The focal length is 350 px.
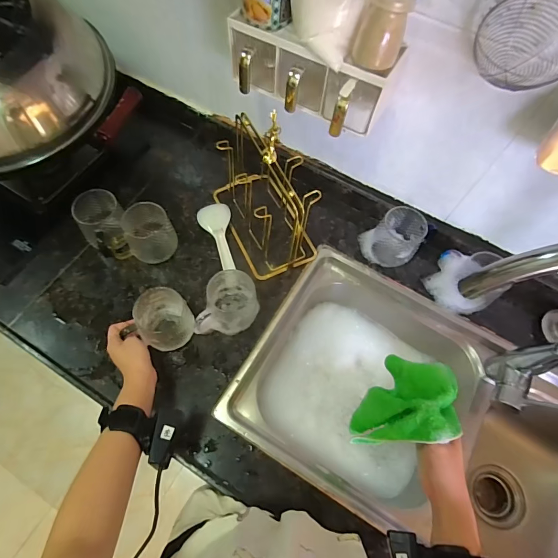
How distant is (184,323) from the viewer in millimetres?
552

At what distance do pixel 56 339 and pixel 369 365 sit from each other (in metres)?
0.603

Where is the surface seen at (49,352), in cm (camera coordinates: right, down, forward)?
(-39.0, 12.6, 57.5)

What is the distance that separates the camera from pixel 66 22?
1.923 feet

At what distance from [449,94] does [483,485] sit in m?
0.772

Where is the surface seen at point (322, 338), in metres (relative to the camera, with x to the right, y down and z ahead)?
(0.092, 0.129, 0.753)

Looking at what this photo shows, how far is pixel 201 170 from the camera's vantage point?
0.794m

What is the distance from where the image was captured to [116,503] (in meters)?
0.350

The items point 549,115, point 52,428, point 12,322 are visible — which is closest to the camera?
point 549,115

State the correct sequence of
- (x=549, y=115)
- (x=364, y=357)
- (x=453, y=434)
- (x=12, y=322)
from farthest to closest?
(x=364, y=357) → (x=12, y=322) → (x=549, y=115) → (x=453, y=434)

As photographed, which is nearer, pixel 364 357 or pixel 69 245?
pixel 69 245

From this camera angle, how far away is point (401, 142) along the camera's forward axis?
2.034 ft

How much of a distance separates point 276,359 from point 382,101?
19.37 inches

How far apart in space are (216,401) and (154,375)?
119 millimetres

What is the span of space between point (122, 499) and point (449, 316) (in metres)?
0.612

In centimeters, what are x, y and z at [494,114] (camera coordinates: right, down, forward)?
(30.0, -22.9, 52.1)

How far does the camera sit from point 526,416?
78.9 centimetres

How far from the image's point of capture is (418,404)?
427 millimetres

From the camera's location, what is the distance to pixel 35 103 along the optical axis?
59.6cm

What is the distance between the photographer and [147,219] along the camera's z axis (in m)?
0.635

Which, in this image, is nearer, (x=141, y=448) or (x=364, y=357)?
(x=141, y=448)

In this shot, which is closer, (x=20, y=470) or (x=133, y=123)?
(x=133, y=123)

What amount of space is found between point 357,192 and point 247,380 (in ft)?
1.421
